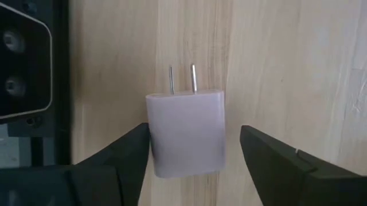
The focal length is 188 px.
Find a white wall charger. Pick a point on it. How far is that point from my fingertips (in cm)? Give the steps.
Where the fingertips would meet: pixel (202, 135), depth: about 10.9 cm
White wall charger: pixel (186, 132), depth: about 9.4 cm
Forward = object depth - fingertip depth = 9.4 - 10.9 = -1.5 cm
Right of the fingertips: about -0.9 cm
Down from the fingertips: about -0.4 cm
Straight-line distance = sqrt(forward^2 + right^2 + down^2) = sqrt((-1.5)^2 + (-0.9)^2 + (-0.4)^2) = 1.8 cm
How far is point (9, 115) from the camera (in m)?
0.074
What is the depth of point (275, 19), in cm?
12.0
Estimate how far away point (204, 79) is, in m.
0.120
